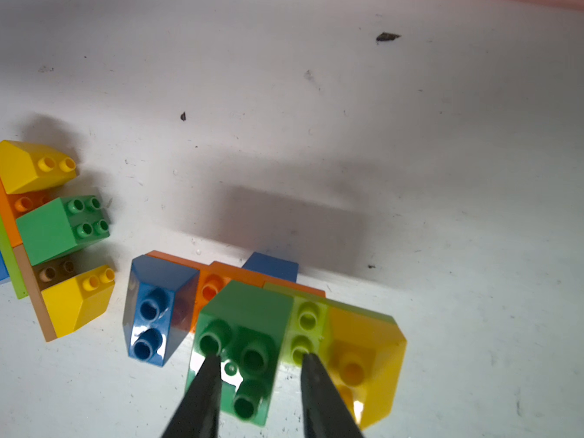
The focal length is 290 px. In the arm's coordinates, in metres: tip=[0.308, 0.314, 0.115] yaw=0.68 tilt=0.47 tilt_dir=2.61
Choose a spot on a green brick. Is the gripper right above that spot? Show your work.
Green brick: pixel (246, 327)
Going straight down, the gripper lands at: (259, 368)
Error right in the image ≈ -0.004 m
Error up in the image ≈ 0.012 m
Image right, in the arm's axes = (cos(yaw), sin(yaw)) = (cos(0.68), sin(0.68)) = (0.778, 0.629)
Image up, in the arm's axes = (-sin(yaw), cos(yaw)) = (-0.629, 0.778)
Move = error right × image right + error up × image up = -0.004 × (0.778, 0.629) + 0.012 × (-0.629, 0.778) = (-0.011, 0.007) m
Goal = tip + move = (0.308, 0.314) + (-0.011, 0.007) = (0.297, 0.321) m
Length of the move = √((-0.011)² + 0.007²) = 0.013 m
Lined up (within 0.02 m)? 0.013 < 0.02, so yes
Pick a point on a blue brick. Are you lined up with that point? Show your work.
Blue brick: pixel (156, 305)
Going straight down, the gripper lands at: (259, 368)
Error right in the image ≈ -0.044 m
Error up in the image ≈ 0.011 m
Image right, in the arm's axes = (cos(yaw), sin(yaw)) = (cos(0.68), sin(0.68)) = (0.778, 0.629)
Image up, in the arm's axes = (-sin(yaw), cos(yaw)) = (-0.629, 0.778)
Move = error right × image right + error up × image up = -0.044 × (0.778, 0.629) + 0.011 × (-0.629, 0.778) = (-0.041, -0.019) m
Goal = tip + move = (0.308, 0.314) + (-0.041, -0.019) = (0.267, 0.295) m
Length of the move = √((-0.041)² + (-0.019)²) = 0.045 m
Lined up (within 0.02 m)? 0.045 ≥ 0.02, so no
